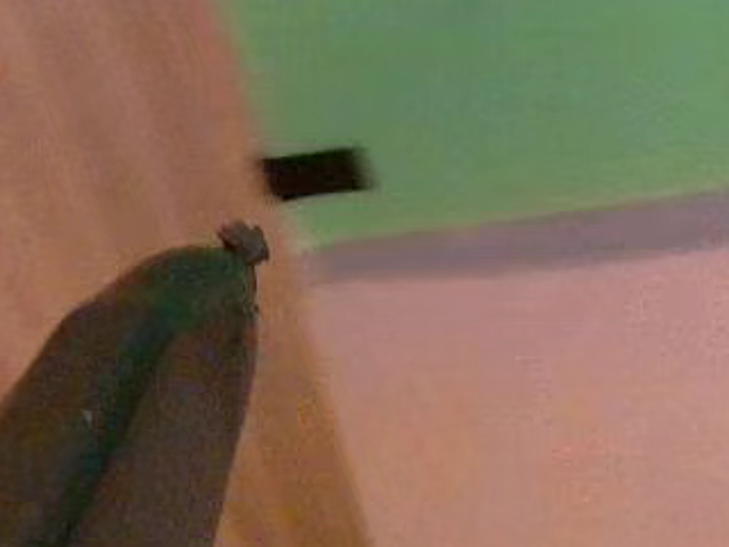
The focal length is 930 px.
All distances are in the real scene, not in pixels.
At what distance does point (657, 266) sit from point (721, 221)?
1.21 inches

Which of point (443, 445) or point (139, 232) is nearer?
point (443, 445)

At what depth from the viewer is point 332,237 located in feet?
1.125

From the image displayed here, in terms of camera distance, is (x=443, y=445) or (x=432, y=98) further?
(x=443, y=445)

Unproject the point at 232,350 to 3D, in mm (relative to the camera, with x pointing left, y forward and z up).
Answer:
(13, 94, -7)

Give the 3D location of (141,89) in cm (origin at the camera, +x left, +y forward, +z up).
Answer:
(10.1, 43.5, 8.5)

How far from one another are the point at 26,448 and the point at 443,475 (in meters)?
0.382

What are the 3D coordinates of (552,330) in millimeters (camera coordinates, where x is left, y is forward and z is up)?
(-76, 371, -23)

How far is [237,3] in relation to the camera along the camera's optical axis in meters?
0.282

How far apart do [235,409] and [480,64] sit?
0.212 meters

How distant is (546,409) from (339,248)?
12.4 centimetres

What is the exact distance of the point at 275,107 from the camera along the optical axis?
30.6 centimetres

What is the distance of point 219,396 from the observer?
0.092m

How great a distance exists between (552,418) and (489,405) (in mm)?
29

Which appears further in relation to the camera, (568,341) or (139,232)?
(139,232)

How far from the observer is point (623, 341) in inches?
14.67

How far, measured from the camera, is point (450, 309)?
36.6 cm

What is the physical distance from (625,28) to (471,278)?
117 mm

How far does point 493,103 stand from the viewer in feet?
0.982

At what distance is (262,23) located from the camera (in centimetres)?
28.6

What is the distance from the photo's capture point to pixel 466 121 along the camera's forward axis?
304 mm

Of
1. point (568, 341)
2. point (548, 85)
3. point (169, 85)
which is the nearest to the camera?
point (548, 85)

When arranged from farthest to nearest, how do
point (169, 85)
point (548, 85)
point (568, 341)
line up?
point (169, 85) → point (568, 341) → point (548, 85)
